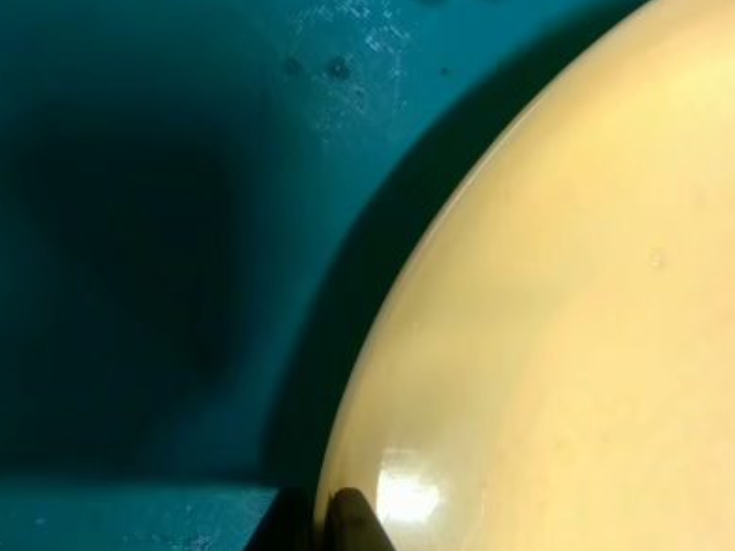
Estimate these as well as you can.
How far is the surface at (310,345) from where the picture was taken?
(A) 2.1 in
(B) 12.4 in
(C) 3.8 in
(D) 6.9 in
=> C
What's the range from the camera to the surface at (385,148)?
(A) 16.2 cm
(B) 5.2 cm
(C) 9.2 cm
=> C
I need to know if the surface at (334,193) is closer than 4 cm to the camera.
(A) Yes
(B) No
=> B
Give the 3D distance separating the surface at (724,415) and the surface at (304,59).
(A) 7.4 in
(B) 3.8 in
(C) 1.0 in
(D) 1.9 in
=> B
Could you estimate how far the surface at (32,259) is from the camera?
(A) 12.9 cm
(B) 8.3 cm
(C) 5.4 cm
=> B
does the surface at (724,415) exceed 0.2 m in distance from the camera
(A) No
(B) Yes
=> A
